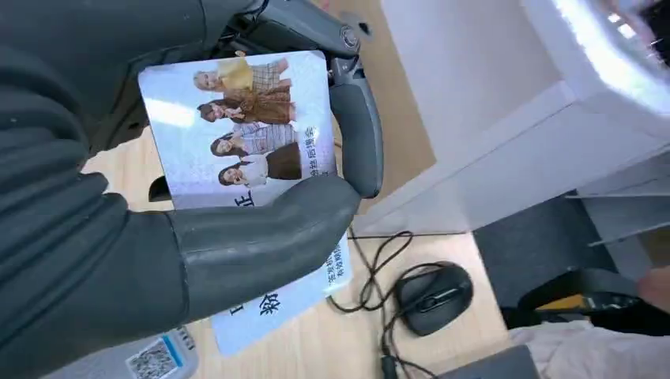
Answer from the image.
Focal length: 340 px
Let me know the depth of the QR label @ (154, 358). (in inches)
Approximately 8.4 inches.
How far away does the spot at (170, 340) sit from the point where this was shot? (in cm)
22.2 centimetres or so.
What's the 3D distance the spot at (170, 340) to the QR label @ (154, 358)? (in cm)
About 1.3 centimetres apart.
